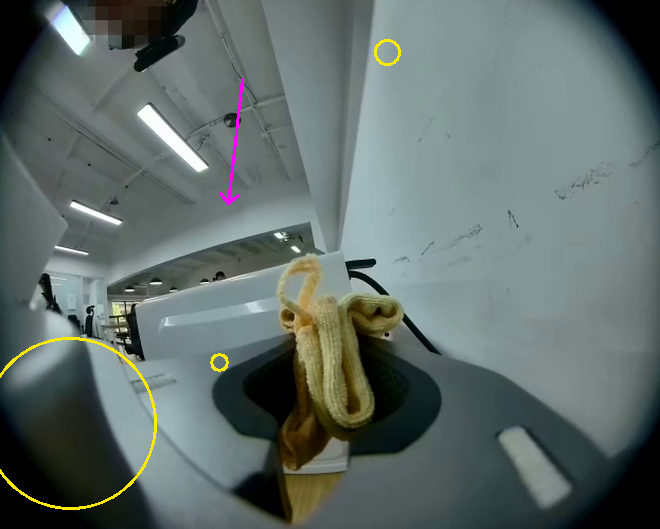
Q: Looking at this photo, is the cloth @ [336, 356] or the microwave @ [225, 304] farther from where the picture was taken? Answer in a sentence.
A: Comparing the cloth @ [336, 356] with the microwave @ [225, 304], the object at greater depth is the microwave.
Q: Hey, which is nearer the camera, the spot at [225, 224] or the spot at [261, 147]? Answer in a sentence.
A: Of the spot at [225, 224] and the spot at [261, 147], the one in front from the camera's view is the spot at [261, 147].
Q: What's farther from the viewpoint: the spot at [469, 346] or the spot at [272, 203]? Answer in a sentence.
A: Of the spot at [469, 346] and the spot at [272, 203], the one farther from the camera is the spot at [272, 203].
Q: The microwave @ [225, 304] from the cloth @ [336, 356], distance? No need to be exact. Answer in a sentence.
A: Going straight from the microwave @ [225, 304] to the cloth @ [336, 356] covers 12 cm.
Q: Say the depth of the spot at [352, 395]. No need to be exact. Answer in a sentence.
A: Along the camera's viewing axis, the spot at [352, 395] is 6 cm out.
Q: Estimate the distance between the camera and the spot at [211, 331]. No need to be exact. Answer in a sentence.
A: From the look of it, the spot at [211, 331] is 13 cm from the camera.
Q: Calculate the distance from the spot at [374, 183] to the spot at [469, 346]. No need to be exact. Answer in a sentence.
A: The direct distance between the spot at [374, 183] and the spot at [469, 346] works out to 37 cm.
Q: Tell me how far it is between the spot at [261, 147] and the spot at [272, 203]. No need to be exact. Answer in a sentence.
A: In the real scene, the spot at [261, 147] and the spot at [272, 203] are separated by 102 cm, point to point.
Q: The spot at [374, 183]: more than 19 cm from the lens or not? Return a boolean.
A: true
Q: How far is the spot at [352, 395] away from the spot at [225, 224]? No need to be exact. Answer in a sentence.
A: As the crow flies, the spot at [352, 395] to the spot at [225, 224] is 360 cm.
